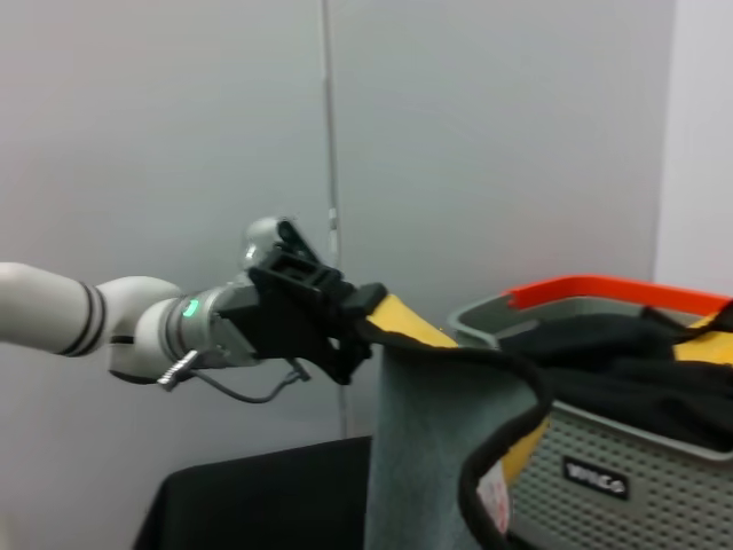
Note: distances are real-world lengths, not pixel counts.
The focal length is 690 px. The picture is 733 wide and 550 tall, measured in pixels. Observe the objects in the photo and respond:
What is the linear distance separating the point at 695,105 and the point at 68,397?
2.474 ft

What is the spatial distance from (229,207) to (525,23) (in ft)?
1.206

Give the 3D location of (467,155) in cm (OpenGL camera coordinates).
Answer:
(10.3, 13.4, -76.3)

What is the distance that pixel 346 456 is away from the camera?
2.566 feet

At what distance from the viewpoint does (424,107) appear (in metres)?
0.739

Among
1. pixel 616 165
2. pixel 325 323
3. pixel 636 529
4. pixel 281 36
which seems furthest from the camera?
pixel 616 165

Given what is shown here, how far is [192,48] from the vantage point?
67.9 centimetres

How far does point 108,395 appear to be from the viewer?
0.759 meters

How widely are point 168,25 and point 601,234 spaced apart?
0.528m

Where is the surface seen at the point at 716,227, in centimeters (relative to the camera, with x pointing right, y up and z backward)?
(37.4, 5.4, -76.6)

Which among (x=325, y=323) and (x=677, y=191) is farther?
(x=677, y=191)

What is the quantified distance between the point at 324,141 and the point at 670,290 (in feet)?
1.321

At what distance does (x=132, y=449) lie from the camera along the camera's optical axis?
78.0cm

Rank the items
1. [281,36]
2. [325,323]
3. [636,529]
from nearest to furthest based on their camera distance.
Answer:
[325,323], [636,529], [281,36]

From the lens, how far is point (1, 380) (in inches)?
29.14

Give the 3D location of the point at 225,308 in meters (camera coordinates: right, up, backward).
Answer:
(-0.103, -0.022, -0.478)

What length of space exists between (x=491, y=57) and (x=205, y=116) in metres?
0.305

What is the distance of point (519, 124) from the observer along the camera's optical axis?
767 mm

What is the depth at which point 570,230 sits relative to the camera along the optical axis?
2.679ft

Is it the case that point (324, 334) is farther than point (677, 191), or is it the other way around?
point (677, 191)

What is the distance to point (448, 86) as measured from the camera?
739 millimetres

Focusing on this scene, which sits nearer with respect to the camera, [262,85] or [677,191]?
[262,85]

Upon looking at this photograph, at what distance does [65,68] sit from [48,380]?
32.4 centimetres
